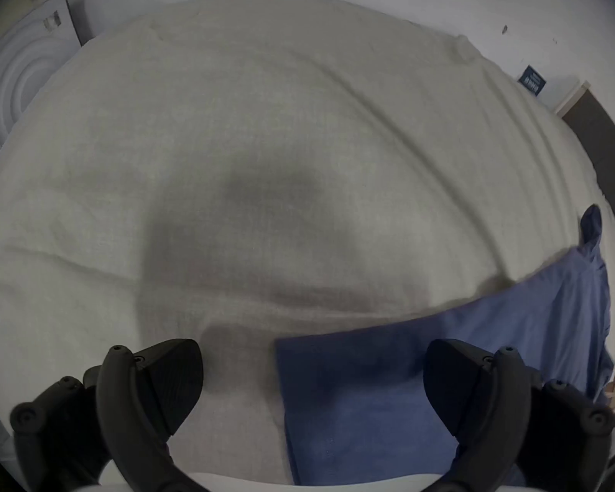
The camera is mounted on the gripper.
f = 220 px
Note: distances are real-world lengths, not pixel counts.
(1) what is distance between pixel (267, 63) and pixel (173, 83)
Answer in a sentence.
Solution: The direct distance between pixel (267, 63) and pixel (173, 83) works out to 8.5 cm.
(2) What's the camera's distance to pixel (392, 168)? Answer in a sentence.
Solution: Pixel (392, 168) appears at a camera distance of 12.6 cm.
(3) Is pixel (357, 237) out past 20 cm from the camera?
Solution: nope
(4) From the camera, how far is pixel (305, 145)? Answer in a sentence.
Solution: The range from the camera to pixel (305, 145) is 12.3 cm.
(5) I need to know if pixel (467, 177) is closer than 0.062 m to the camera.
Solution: nope
